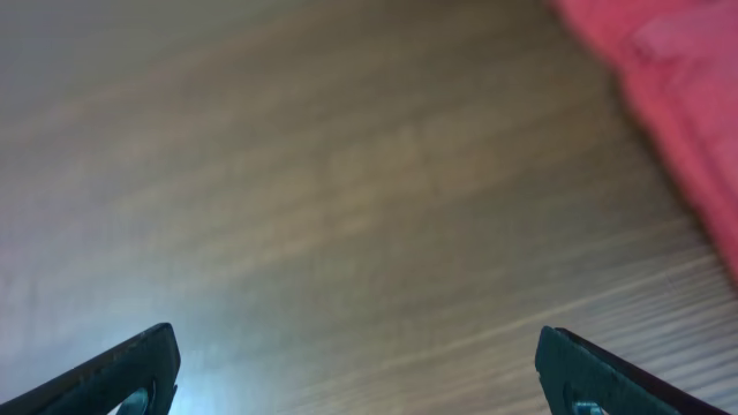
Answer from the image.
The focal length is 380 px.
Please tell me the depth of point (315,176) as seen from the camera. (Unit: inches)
15.4 inches

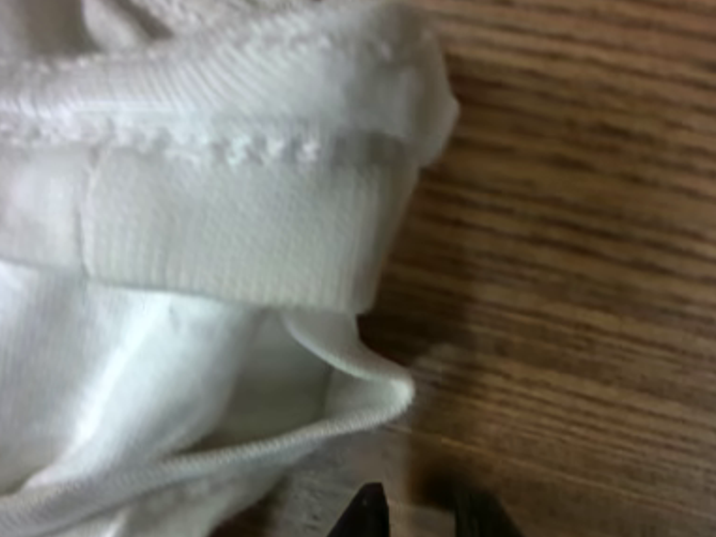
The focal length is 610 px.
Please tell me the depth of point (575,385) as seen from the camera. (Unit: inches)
3.5 inches

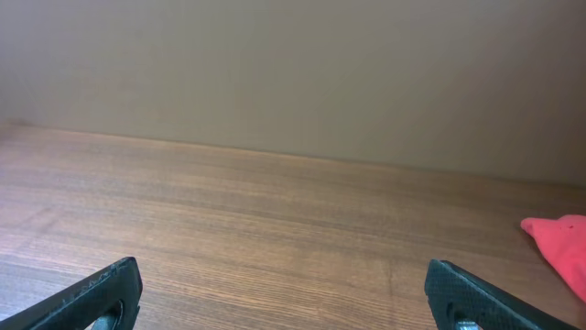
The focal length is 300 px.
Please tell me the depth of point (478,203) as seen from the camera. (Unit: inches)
19.5 inches

